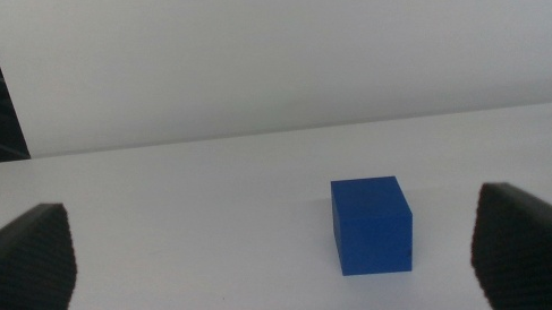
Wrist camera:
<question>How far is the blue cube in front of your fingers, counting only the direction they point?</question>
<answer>20.5 cm from the fingertips.</answer>
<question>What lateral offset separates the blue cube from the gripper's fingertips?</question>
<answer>Best guess: 7.9 cm to the right.</answer>
